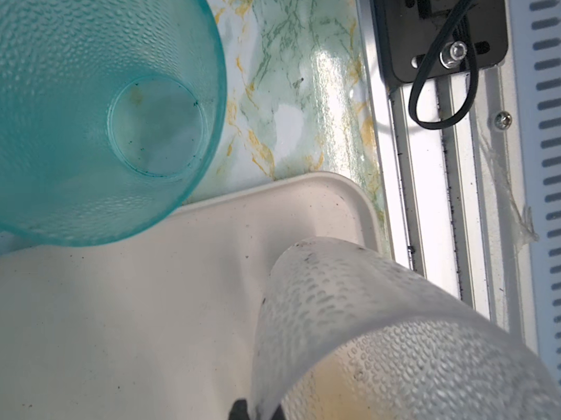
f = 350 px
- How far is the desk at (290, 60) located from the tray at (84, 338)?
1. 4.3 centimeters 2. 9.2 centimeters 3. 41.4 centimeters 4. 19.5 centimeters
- 4.
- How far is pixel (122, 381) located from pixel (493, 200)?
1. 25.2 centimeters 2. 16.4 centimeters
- 1.
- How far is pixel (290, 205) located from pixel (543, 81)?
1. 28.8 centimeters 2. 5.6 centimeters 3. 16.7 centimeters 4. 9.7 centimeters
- 3.
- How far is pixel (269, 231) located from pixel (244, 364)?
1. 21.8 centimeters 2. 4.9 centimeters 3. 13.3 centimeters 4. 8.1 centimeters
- 4.
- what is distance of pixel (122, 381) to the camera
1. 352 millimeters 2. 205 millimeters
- 2.
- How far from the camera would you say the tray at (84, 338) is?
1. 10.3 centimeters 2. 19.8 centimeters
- 2.
